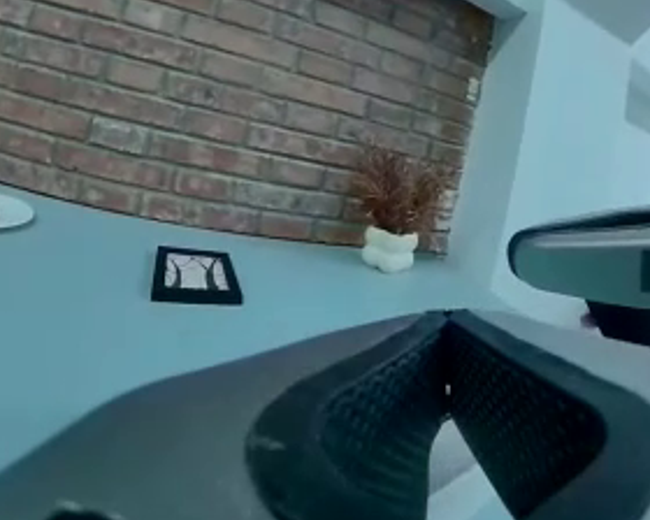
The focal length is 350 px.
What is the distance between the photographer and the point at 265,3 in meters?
0.610

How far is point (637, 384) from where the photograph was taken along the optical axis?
52mm

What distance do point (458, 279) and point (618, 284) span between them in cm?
64.2

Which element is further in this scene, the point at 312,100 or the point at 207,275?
the point at 312,100

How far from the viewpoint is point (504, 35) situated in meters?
0.678

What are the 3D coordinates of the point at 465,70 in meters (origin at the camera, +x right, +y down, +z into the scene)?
(0.344, -0.476, 0.752)

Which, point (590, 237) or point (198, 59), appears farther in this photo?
point (198, 59)

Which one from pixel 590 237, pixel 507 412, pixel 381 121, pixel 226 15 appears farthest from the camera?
pixel 381 121

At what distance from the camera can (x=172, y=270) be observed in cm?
52.6

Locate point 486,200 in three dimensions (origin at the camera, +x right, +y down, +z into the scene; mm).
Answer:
(378, -127, 769)

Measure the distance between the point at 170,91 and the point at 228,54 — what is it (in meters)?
0.135

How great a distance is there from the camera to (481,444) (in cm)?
9.8

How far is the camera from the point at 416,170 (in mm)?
653

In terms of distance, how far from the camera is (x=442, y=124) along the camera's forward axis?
79.4 centimetres

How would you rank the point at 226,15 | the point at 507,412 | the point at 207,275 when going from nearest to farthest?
the point at 507,412, the point at 207,275, the point at 226,15

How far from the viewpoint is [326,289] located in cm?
60.0

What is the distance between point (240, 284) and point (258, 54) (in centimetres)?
44.8

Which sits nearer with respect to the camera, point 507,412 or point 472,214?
point 507,412

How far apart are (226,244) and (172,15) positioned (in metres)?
0.455

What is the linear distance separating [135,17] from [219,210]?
415mm

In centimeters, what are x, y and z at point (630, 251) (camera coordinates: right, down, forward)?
(12.1, 0.5, 11.1)

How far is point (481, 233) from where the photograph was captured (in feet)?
2.569

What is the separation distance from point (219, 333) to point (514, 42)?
85.6 cm
